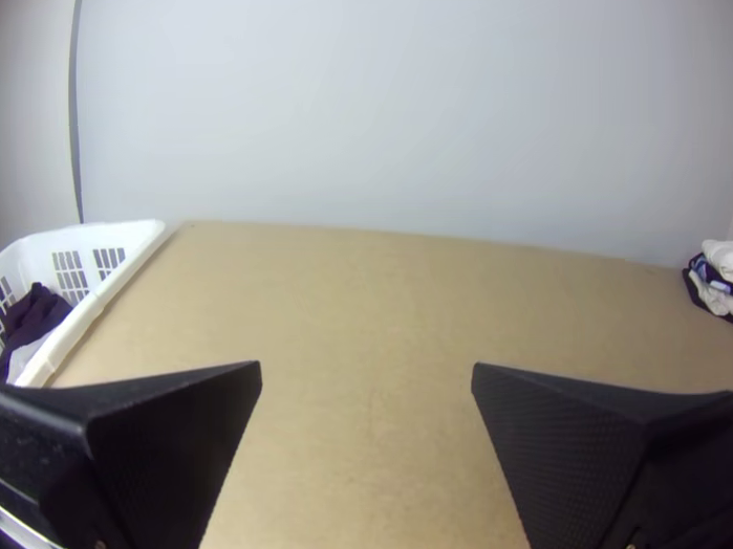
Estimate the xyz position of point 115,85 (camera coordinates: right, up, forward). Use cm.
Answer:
(-51.8, 39.6, 53.9)

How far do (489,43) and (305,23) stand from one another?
329mm

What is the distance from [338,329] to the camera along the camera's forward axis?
34.6 cm

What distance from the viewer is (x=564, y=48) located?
0.525m

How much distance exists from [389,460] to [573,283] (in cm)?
42.4

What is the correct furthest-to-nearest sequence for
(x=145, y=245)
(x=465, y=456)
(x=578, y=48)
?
(x=578, y=48) → (x=145, y=245) → (x=465, y=456)

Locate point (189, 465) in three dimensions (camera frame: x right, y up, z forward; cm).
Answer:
(-3.8, -4.1, 6.3)

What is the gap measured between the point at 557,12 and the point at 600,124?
0.821 ft

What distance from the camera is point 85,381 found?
0.758ft

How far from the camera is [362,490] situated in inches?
7.83

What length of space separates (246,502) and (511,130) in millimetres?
692

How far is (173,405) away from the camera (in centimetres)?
6.0

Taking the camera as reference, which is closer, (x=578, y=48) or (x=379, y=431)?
(x=379, y=431)

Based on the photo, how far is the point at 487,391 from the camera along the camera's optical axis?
0.099 meters

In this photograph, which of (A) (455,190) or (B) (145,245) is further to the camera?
(A) (455,190)

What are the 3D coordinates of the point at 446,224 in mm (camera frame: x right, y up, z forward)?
(158, 99, 702)

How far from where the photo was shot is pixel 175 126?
1.950 feet

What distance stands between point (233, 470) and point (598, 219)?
82.5 cm

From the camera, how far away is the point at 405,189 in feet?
2.189

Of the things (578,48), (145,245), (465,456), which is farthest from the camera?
(578,48)

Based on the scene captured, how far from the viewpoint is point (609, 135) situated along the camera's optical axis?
60.3cm

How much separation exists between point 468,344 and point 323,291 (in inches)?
6.62
